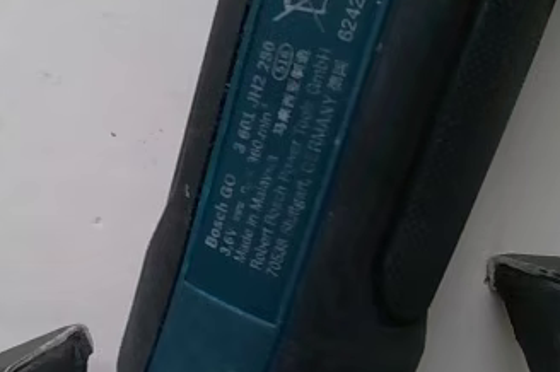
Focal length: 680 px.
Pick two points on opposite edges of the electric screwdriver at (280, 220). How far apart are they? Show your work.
Real size ≈ 3.4 cm
Edges: (172, 179), (440, 282)
Size in the image = √((440 - 172)² + (282 - 179)²) = 287 px
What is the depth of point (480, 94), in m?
0.072
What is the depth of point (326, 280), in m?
0.075
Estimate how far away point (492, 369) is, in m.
0.103
